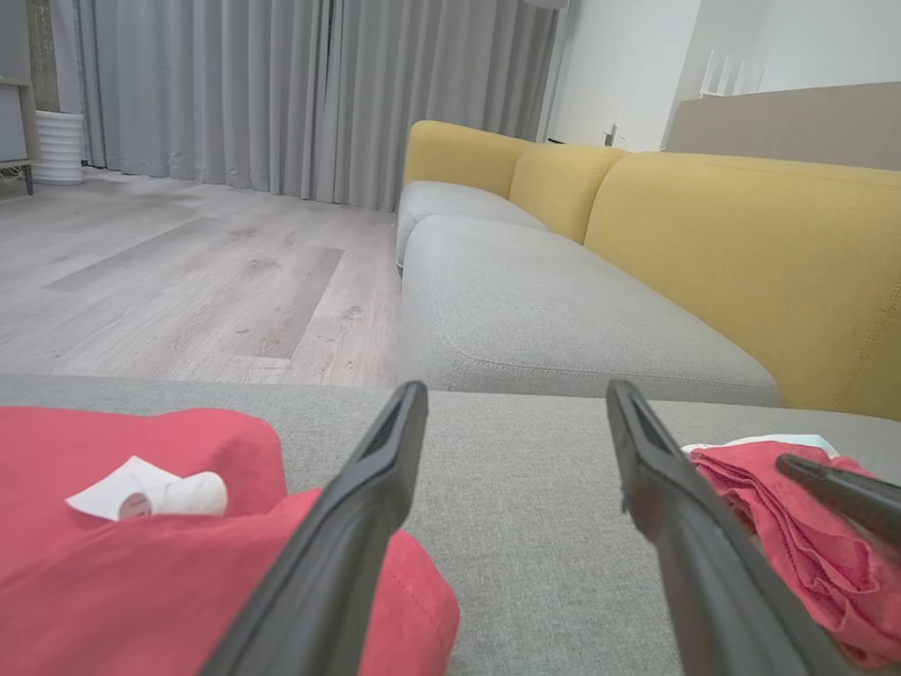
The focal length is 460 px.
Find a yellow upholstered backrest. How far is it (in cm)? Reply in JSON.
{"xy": [853, 268], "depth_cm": 67.3}
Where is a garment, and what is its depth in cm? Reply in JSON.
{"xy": [840, 569], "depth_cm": 21.3}
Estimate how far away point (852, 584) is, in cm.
20.6
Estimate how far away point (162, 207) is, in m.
2.183
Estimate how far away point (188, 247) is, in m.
1.729
